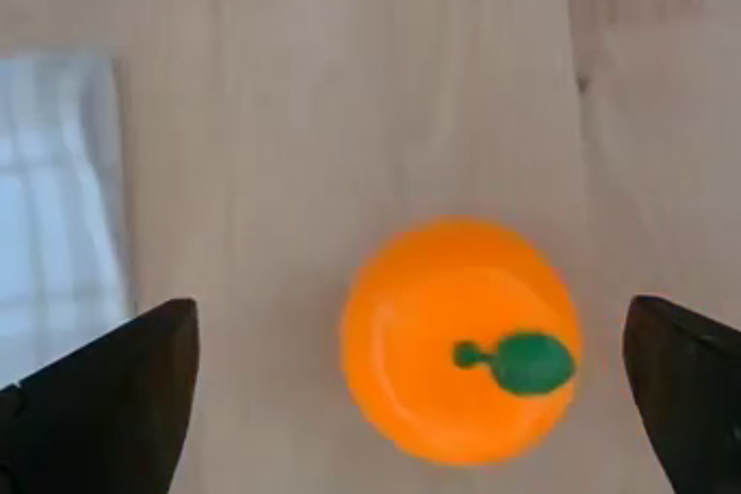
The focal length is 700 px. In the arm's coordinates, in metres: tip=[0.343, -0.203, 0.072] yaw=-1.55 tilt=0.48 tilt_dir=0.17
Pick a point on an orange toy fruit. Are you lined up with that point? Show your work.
Orange toy fruit: at (458, 328)
Spot straight below the gripper: (395, 328)
Error right in the picture ~ 0.012 m
Error up in the picture ~ 0.001 m
Picture right, in the arm's axes = (cos(yaw), sin(yaw)) = (cos(-1.55), sin(-1.55)) = (0.021, -1.000)
Picture up, in the arm's axes = (-sin(yaw), cos(yaw)) = (1.000, 0.021)
Move = error right * picture right + error up * picture up = 0.012 * (0.021, -1.000) + 0.001 * (1.000, 0.021) = (0.001, -0.012) m
New position = tip + move = (0.343, -0.203) + (0.001, -0.012) = (0.344, -0.215) m
Distance to move = sqrt(0.001**2 + (-0.012)**2) = 0.012 m
Lined up (within 0.02 m)? 0.012 < 0.02, so yes
